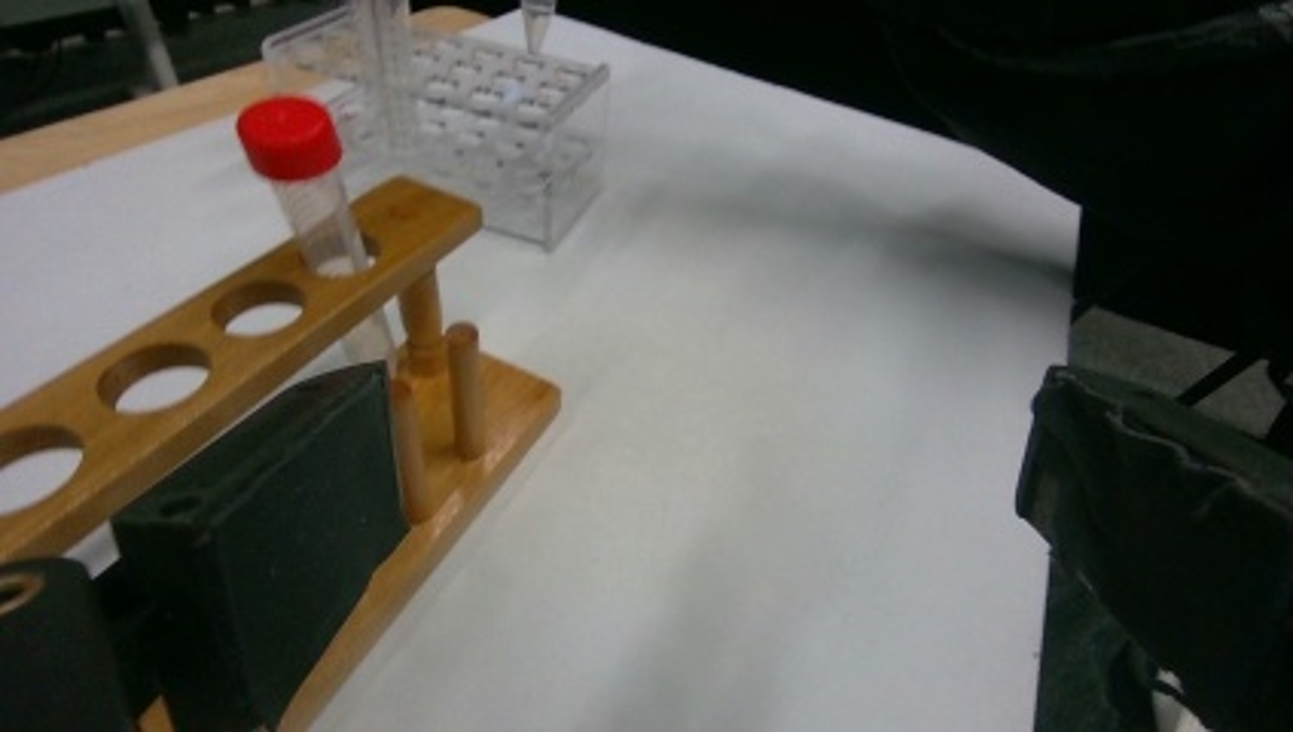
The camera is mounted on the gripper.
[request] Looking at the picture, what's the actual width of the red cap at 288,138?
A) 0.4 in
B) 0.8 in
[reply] B
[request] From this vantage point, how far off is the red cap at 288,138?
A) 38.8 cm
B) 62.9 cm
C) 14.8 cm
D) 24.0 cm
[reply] C
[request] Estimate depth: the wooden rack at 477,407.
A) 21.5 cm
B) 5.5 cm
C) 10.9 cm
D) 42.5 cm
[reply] A
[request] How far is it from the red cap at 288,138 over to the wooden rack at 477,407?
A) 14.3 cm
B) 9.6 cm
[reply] B
